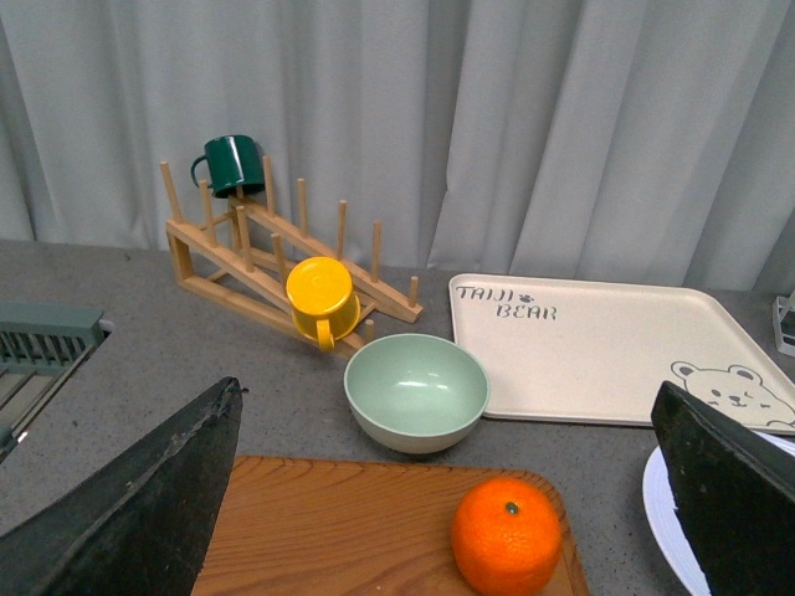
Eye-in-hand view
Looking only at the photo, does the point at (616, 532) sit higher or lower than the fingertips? lower
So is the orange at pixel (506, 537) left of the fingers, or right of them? right
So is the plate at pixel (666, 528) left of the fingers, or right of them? right
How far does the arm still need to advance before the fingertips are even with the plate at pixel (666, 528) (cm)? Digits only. 16.4
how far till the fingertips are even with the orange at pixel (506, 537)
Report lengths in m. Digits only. 0.123
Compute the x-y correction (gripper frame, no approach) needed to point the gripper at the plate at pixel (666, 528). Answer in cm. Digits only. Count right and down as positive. 19.9, 27.4
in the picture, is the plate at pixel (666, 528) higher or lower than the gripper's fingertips lower
